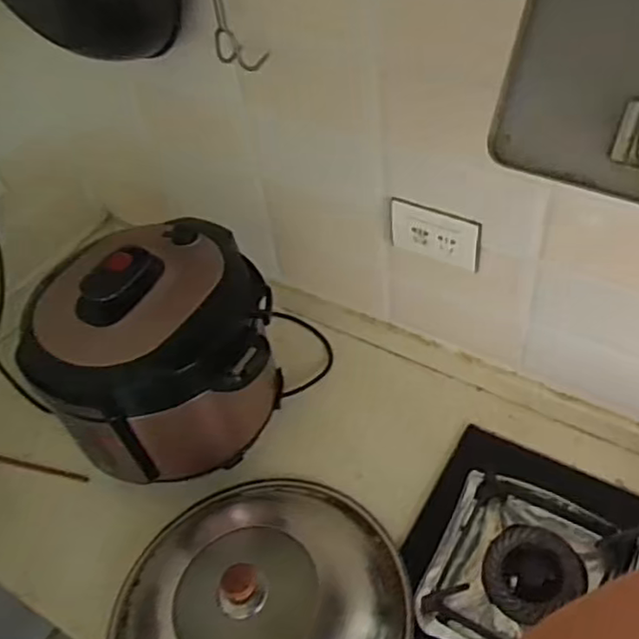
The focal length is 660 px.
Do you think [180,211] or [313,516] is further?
[180,211]

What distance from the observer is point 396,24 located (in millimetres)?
707

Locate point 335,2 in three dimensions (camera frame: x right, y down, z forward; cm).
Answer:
(1.7, -32.4, 68.3)

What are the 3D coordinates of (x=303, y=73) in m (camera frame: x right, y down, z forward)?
(-0.018, -0.282, 0.770)

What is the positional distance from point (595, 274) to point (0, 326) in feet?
2.921

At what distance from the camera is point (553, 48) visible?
1.222 feet

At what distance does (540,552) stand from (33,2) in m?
0.909

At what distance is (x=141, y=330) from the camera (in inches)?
29.71

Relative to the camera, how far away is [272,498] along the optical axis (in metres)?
0.841

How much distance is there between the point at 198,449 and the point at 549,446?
46.7 cm

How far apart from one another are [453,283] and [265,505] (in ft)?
1.228

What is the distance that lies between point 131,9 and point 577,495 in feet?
2.739

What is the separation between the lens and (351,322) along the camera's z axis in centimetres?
104.2

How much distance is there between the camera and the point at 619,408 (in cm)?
84.8

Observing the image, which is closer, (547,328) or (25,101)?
(547,328)

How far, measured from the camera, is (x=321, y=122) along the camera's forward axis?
32.01 inches

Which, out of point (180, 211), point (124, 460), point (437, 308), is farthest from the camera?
point (180, 211)

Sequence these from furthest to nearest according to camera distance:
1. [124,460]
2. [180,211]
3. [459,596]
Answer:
[180,211] > [124,460] > [459,596]

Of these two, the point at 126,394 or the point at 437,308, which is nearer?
the point at 126,394

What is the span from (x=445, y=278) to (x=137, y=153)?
636 millimetres

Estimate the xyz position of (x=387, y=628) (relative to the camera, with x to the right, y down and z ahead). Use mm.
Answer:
(77, 346, 735)

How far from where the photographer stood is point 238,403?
0.895m

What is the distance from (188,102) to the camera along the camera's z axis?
3.907 ft
